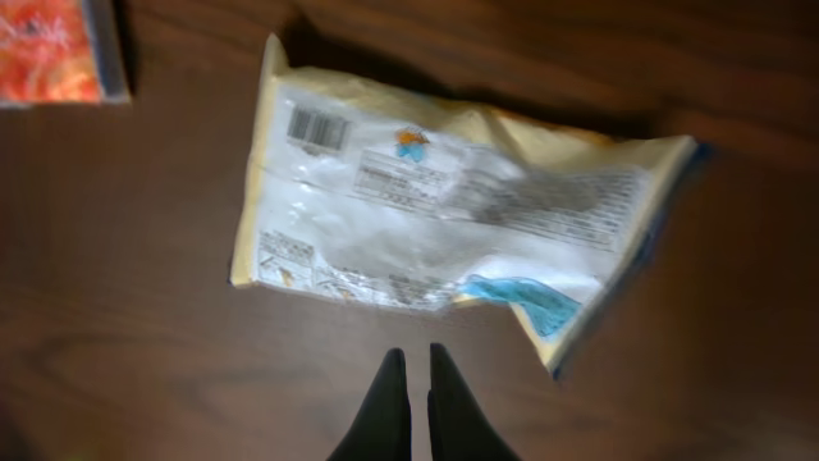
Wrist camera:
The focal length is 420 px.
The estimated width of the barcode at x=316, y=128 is 1.5 centimetres.
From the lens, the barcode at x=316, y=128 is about 19.5 centimetres away.
